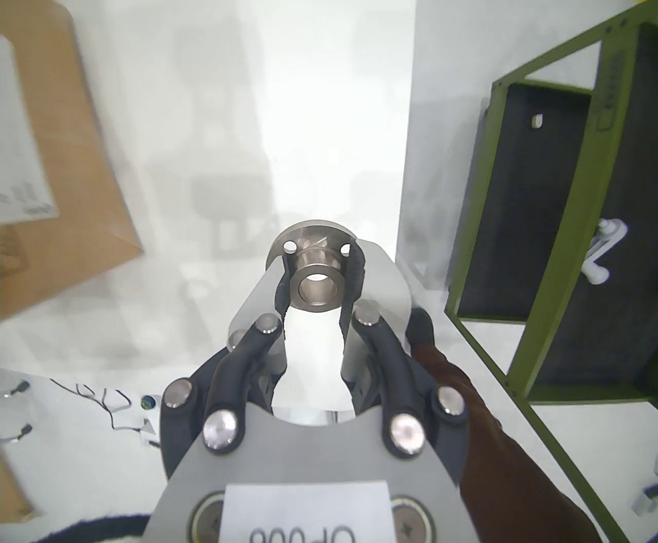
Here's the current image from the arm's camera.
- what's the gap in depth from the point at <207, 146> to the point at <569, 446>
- 90.7 cm.
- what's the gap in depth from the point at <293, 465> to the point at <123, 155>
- 17.1 cm.
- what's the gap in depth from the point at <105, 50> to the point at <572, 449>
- 93.5 cm.
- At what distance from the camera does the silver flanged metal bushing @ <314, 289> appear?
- 14.1 cm.
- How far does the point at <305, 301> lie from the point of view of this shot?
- 14.2 cm.
